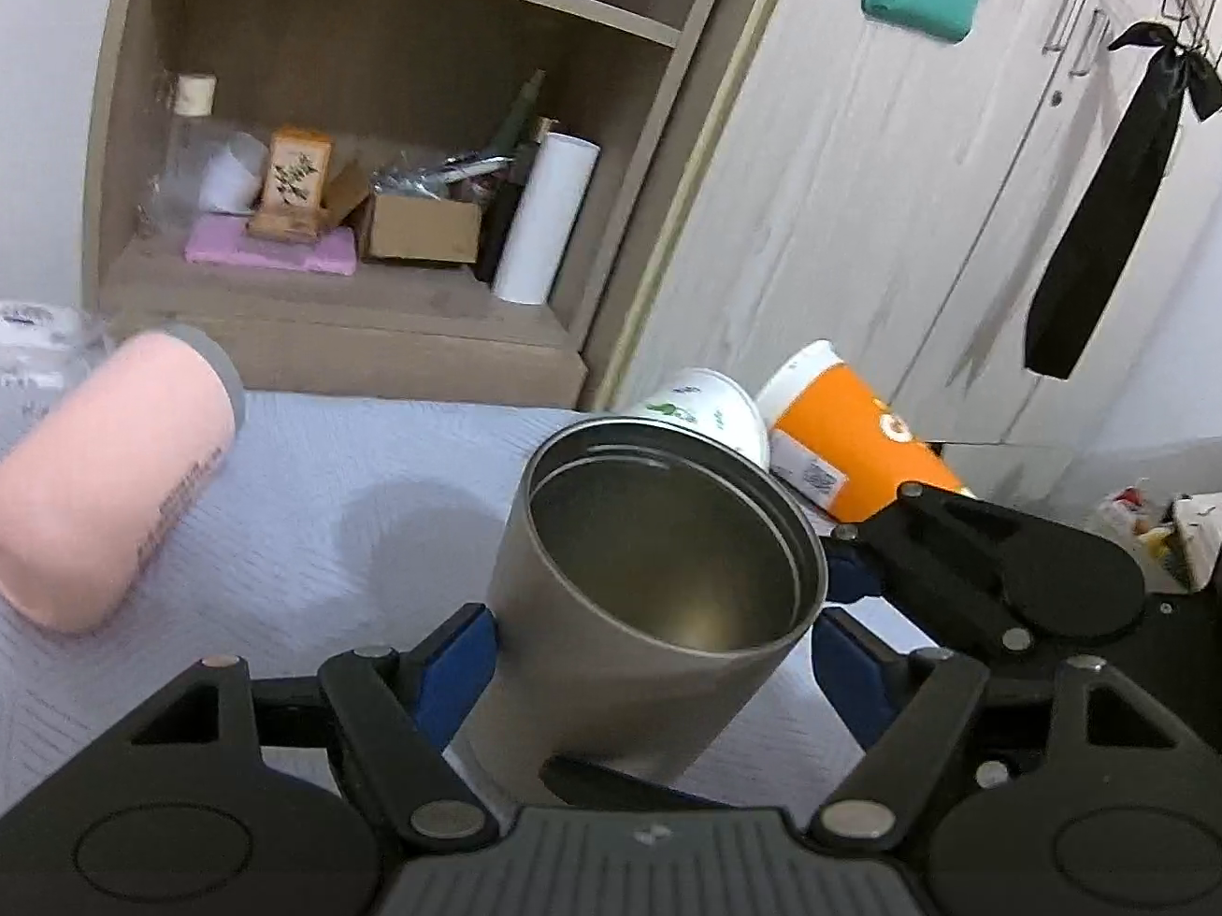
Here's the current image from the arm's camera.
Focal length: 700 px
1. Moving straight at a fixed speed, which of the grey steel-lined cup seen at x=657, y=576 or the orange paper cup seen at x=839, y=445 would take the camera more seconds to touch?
the orange paper cup
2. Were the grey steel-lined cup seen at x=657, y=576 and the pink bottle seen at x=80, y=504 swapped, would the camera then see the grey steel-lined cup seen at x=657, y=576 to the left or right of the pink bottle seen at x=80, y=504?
left
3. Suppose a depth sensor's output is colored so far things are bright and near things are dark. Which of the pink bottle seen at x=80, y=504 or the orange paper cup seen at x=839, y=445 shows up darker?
the pink bottle
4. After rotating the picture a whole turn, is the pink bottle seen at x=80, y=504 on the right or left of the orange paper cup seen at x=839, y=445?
left
